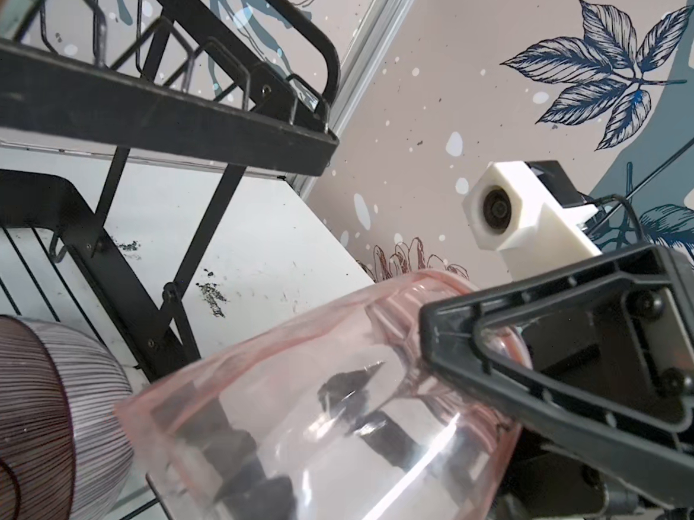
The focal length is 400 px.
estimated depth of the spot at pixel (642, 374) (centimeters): 9.9
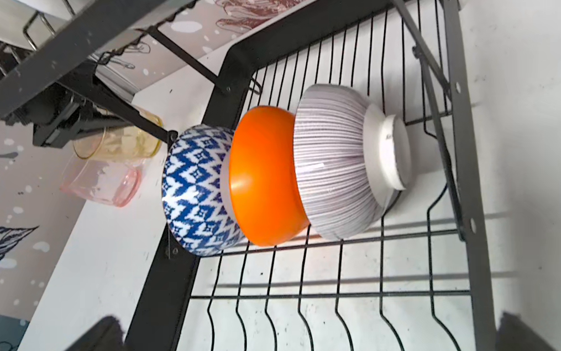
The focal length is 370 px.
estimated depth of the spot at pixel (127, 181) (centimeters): 62.3
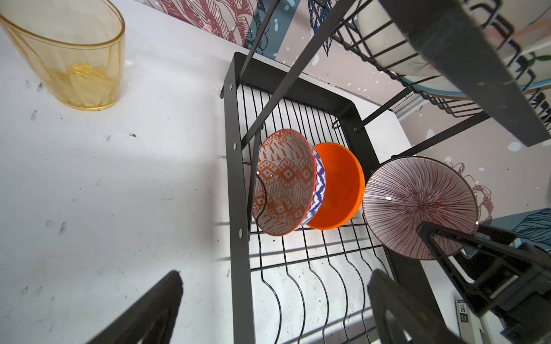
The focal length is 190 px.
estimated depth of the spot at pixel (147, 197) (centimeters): 21.6
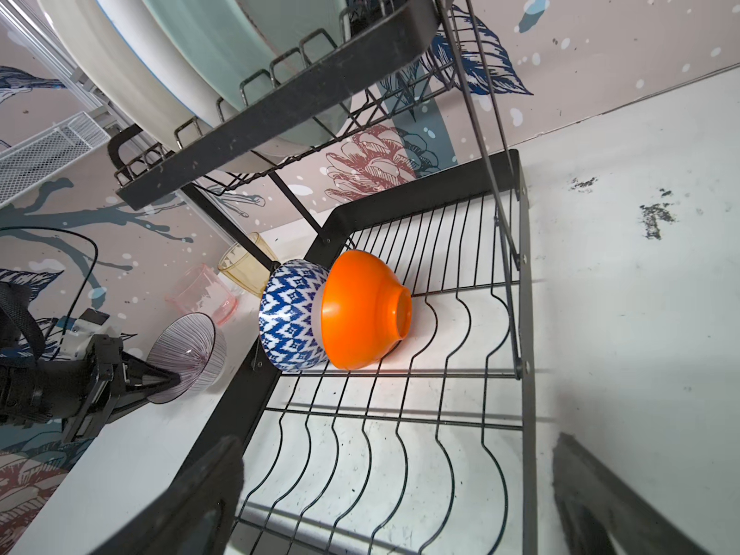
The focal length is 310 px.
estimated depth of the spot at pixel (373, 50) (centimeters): 12.9
